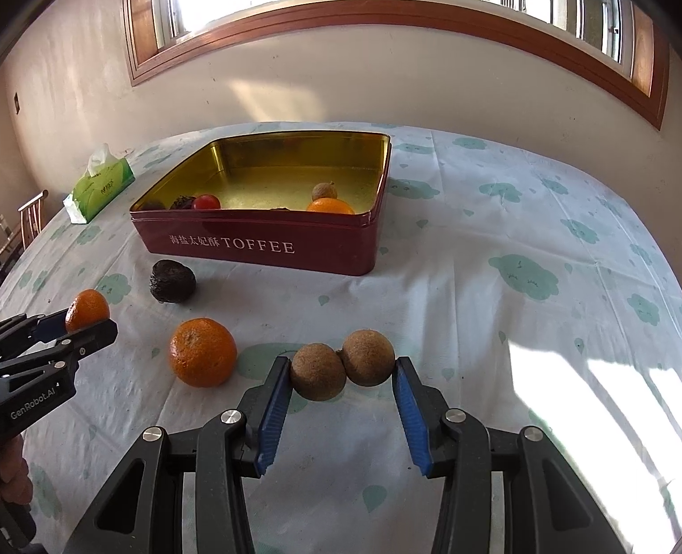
1. Tell me how far into the scene the point at [153, 321] sits, measured from the camera. Answer in millimeters. Return JSON.
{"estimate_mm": 175}
2. How far is it from the point at [111, 296] over to the point at [153, 321], in millimeters? Return JSON.
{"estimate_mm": 80}
3. Tell me how far into the scene the point at [399, 289] sits, measured from the camera. Answer in millimeters. Return JSON.
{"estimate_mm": 187}
